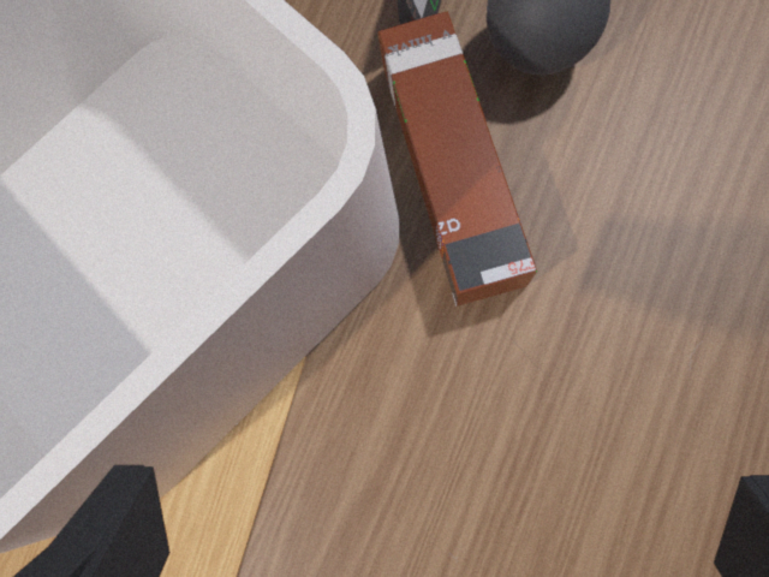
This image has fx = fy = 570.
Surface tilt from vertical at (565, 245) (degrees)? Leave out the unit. 90
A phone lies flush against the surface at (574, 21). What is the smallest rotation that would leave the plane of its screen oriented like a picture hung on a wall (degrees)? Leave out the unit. 40
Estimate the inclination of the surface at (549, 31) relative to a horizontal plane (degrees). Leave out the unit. 54
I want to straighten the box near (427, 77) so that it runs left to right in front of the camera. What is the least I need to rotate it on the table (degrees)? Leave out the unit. 75
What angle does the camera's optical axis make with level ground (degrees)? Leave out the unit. 77
